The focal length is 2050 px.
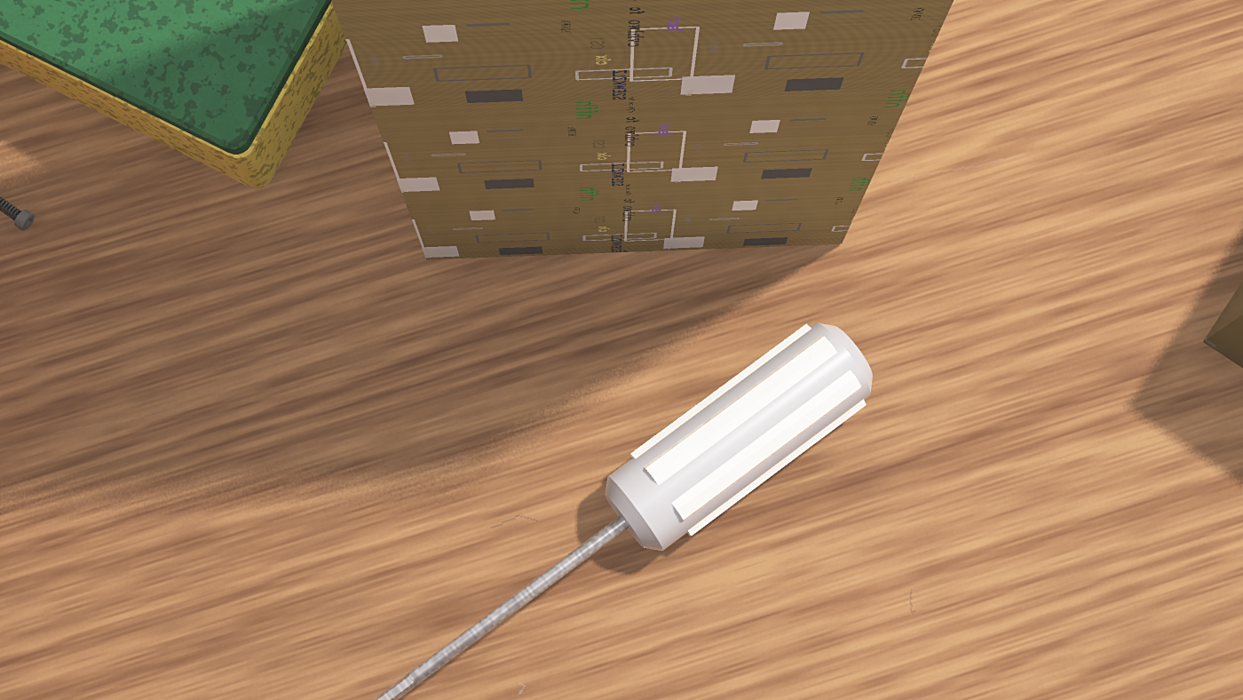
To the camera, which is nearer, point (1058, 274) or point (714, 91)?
point (714, 91)

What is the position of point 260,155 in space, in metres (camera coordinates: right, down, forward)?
(-0.082, -0.044, 0.465)

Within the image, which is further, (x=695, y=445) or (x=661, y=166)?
(x=695, y=445)

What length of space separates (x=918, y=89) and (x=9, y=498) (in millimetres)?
233

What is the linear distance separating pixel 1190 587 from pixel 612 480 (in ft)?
0.443

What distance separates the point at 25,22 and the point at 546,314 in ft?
0.439

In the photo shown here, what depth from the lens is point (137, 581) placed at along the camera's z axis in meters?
0.466

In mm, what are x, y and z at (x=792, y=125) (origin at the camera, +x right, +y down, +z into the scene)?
(32, -43, 388)

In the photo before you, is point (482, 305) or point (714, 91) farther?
point (482, 305)

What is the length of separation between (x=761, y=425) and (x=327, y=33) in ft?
0.440

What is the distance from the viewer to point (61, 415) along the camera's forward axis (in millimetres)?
473

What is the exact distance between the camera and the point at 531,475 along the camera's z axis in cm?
47.1

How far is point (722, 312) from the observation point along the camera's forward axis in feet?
1.571

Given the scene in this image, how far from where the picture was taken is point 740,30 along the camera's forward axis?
1.101 feet

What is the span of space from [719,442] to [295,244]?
0.112 meters

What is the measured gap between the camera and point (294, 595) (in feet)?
1.526

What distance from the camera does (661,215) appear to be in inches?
17.67

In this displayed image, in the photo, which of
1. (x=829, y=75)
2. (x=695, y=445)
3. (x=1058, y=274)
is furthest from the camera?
(x=1058, y=274)

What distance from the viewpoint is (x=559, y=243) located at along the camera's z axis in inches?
18.51

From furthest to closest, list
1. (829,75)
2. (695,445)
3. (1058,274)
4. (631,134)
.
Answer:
(1058,274) → (695,445) → (631,134) → (829,75)

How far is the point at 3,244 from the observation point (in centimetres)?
48.1

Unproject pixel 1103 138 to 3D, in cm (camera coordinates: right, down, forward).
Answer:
(11.5, -5.0, 48.8)

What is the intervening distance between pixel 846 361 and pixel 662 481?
0.049 metres
